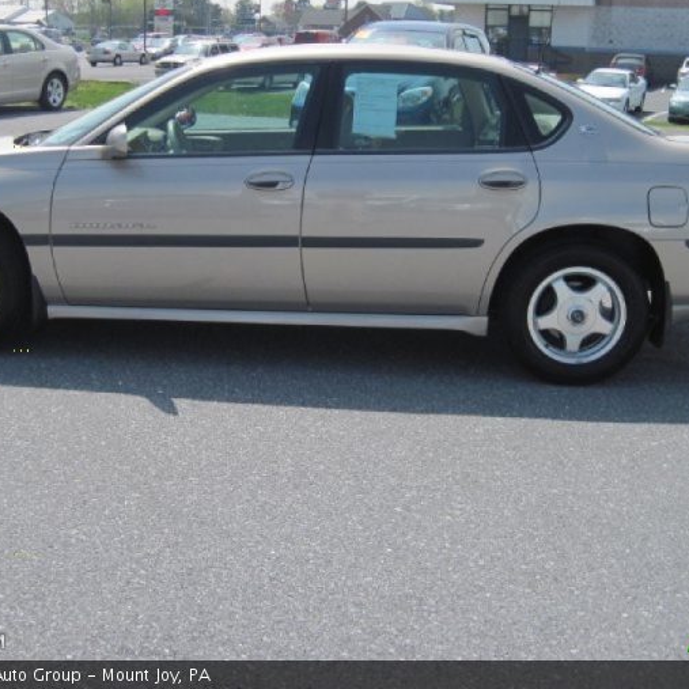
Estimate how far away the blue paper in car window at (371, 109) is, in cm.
543.0
